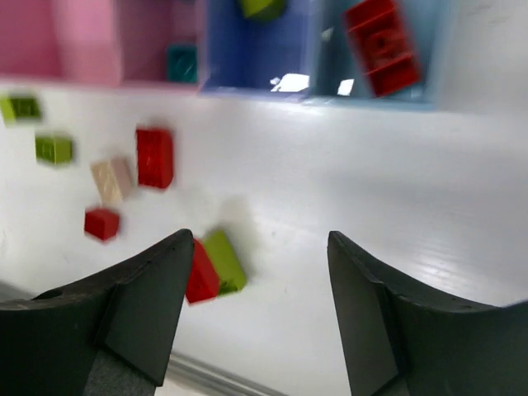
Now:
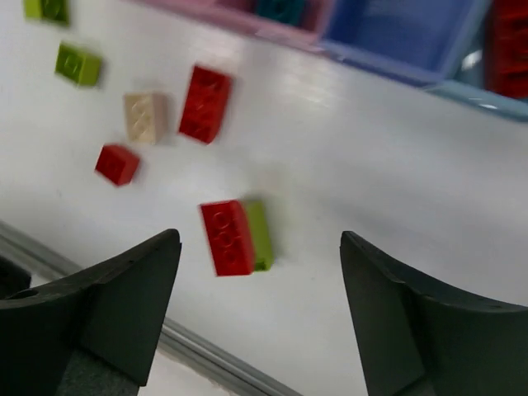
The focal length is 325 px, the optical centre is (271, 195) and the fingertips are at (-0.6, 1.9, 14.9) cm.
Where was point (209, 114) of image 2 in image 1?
[157, 165]
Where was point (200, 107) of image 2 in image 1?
[148, 161]
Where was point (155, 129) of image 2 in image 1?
[119, 187]
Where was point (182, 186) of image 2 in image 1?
[157, 231]
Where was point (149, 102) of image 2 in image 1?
[110, 167]
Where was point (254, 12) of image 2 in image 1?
[166, 79]
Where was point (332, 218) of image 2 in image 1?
[296, 232]
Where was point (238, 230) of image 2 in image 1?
[203, 260]
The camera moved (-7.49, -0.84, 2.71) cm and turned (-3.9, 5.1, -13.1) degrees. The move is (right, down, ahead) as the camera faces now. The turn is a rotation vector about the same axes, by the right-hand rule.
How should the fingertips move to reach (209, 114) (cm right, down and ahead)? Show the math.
Match in image 1: (157, 165)
Lens distortion: small
With the camera's turn undone = (157, 165) rotated by (3.9, -5.1, 13.1) degrees = (135, 111)
Parallax in x = 135 - 209 = -74 px
Pixels from centre = 135 - 271 = -136 px
Depth = (focal length * move right - pixels from centre * move ahead) / parallax = (325 * (-7.49) - (-136) * 2.71) / (-74) = (-2434.25 - (-368.56)) / (-74) = -2065.69 / (-74) = 27.9 cm
Right of the camera = (x - centre x) * depth / focal length = (209 - 271) * 27.9 / 325 = -5.3 cm
Down from the camera = (y - centre y) * depth / focal length = (114 - 195) * 27.9 / 325 = -7.0 cm
Offset = (right, down, depth) - fingertips = (-5.3, -7.0, 27.9) - (-0.6, 1.9, 14.9) = (-4.7, -8.9, 13.0) cm
Between the fingers? no
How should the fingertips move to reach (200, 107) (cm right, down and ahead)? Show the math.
Match in image 1: (148, 161)
Lens distortion: small
With the camera's turn undone = (148, 161) rotated by (3.9, -5.1, 13.1) degrees = (126, 105)
Parallax in x = 126 - 200 = -74 px
Pixels from centre = 126 - 271 = -145 px
Depth = (focal length * move right - pixels from centre * move ahead) / parallax = (325 * (-7.49) - (-145) * 2.71) / (-74) = (-2434.25 - (-392.95)) / (-74) = -2041.3 / (-74) = 27.6 cm
Right of the camera = (x - centre x) * depth / focal length = (200 - 271) * 27.6 / 325 = -6.0 cm
Down from the camera = (y - centre y) * depth / focal length = (107 - 195) * 27.6 / 325 = -7.5 cm
Offset = (right, down, depth) - fingertips = (-6.0, -7.5, 27.6) - (-0.6, 1.9, 14.9) = (-5.4, -9.4, 12.7) cm
Between the fingers? no
